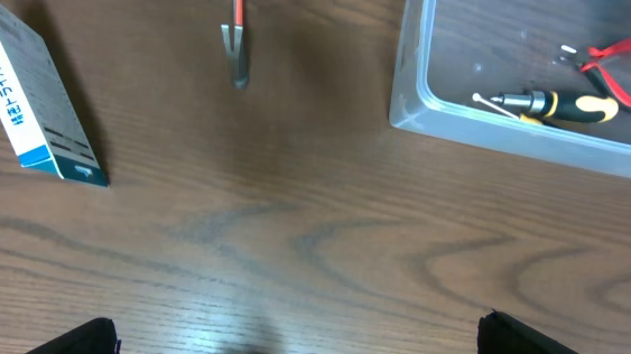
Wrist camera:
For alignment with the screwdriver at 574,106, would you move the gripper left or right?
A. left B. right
B
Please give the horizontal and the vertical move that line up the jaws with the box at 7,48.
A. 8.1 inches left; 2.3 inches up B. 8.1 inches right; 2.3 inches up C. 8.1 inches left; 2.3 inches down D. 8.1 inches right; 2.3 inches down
A
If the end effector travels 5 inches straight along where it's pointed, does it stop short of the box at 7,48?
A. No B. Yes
B
